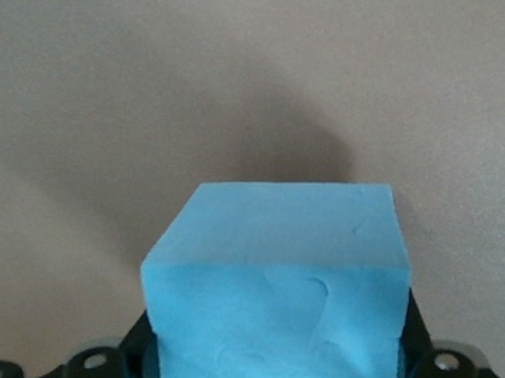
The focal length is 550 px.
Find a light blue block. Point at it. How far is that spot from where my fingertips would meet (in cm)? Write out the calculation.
Where the fingertips would meet: at (286, 329), depth ≈ 16.4 cm
Light blue block: at (277, 282), depth ≈ 12.1 cm
Ahead = object depth - fingertip depth = 12.1 - 16.4 = -4.3 cm
Right of the fingertips ≈ 0.1 cm
Down from the fingertips ≈ -2.7 cm
Straight-line distance = √(ahead² + right² + down²) = √((-4.3)² + 0.1² + (-2.7)²) = 5.1 cm
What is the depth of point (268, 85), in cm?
19.4
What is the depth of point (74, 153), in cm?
19.7
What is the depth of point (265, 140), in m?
0.20
